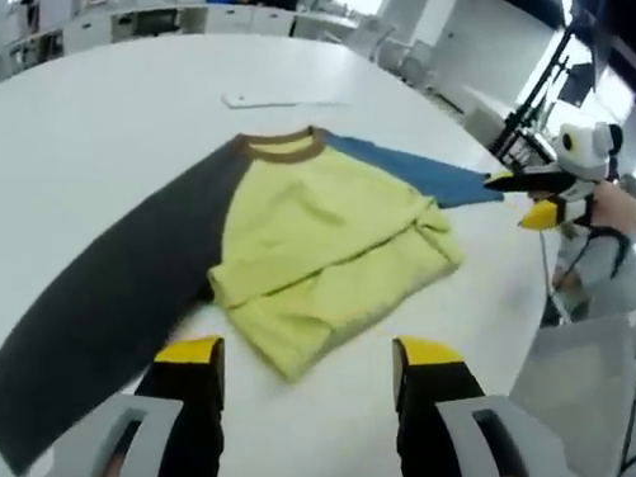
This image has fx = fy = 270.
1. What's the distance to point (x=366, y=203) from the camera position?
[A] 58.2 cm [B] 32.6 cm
[B]
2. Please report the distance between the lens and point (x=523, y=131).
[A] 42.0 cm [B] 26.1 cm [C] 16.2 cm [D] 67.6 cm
[D]
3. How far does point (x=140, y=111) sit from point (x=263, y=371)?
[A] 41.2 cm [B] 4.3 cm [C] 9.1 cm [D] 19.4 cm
[A]
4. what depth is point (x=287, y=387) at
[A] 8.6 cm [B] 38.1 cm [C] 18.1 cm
[C]
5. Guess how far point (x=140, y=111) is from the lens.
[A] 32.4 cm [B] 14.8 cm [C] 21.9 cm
[A]
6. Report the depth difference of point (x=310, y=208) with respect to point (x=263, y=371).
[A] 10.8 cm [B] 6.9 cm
[A]
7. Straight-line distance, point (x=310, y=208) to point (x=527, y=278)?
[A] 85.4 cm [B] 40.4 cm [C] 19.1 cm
[B]
